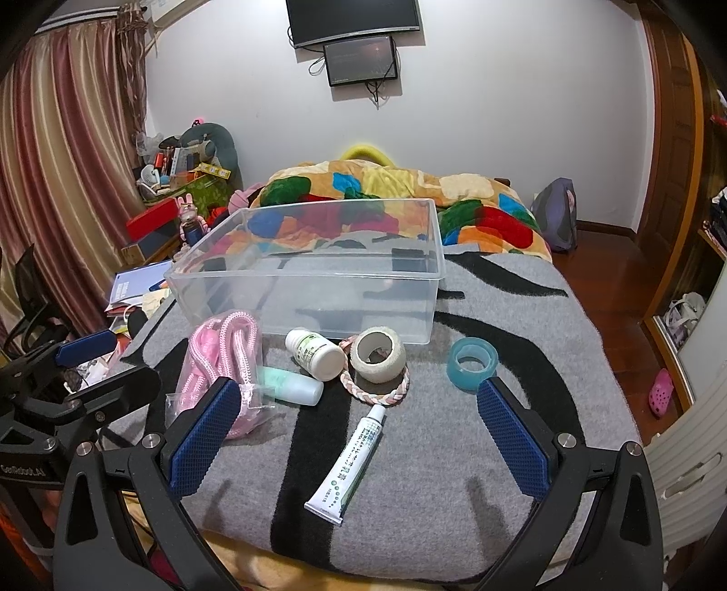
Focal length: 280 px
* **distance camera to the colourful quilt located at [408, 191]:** 838 mm
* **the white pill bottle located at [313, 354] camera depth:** 197 mm
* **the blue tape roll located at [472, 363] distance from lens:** 207 mm
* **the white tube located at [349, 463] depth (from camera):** 147 mm
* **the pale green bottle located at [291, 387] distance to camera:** 195 mm
